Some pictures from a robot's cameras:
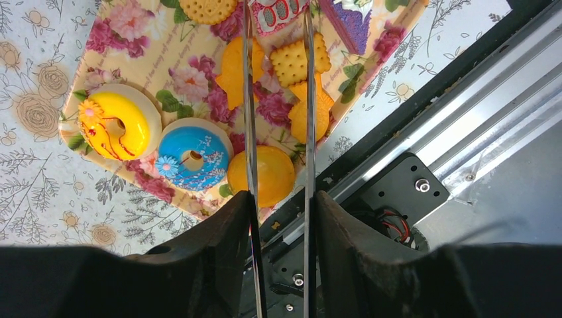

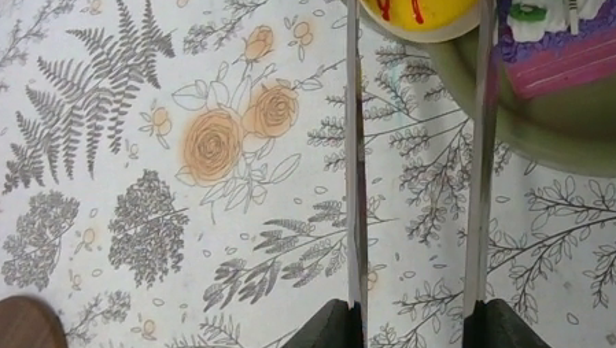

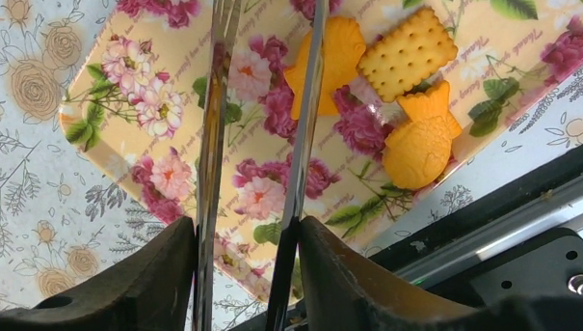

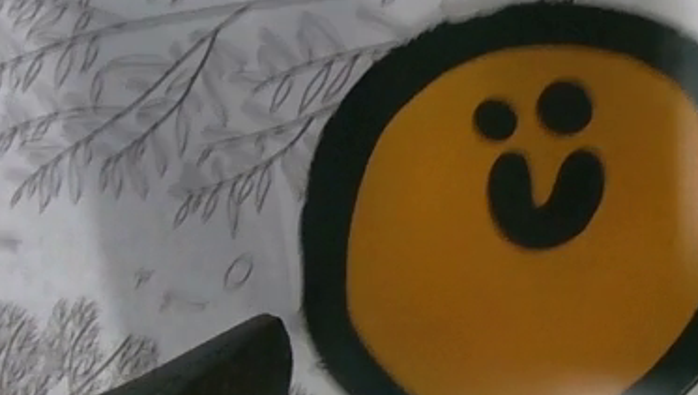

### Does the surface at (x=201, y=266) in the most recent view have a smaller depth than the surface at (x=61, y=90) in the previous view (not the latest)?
yes

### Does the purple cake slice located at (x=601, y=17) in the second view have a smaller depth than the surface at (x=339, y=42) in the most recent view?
no

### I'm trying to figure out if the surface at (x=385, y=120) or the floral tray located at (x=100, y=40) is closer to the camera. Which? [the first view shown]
the floral tray located at (x=100, y=40)

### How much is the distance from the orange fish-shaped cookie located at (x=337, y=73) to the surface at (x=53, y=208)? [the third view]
9.5 inches

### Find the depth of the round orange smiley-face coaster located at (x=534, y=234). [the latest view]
5.7 inches

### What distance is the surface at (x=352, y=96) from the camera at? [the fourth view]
5.7 inches

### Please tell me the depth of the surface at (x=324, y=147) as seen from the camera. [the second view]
11.2 inches

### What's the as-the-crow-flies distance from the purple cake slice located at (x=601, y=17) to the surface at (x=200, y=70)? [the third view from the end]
8.4 inches

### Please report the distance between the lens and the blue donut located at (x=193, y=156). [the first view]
10.2 inches

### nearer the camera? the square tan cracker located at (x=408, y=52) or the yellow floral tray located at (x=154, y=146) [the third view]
the square tan cracker

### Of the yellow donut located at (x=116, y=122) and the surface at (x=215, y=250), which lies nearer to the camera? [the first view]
the surface at (x=215, y=250)

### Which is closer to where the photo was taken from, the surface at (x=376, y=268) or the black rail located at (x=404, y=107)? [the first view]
the surface at (x=376, y=268)

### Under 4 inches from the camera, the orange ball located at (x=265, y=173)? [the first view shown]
no

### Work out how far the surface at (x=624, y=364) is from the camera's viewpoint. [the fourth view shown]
5.7 inches

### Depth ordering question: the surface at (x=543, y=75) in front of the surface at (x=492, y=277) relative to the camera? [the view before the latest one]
yes

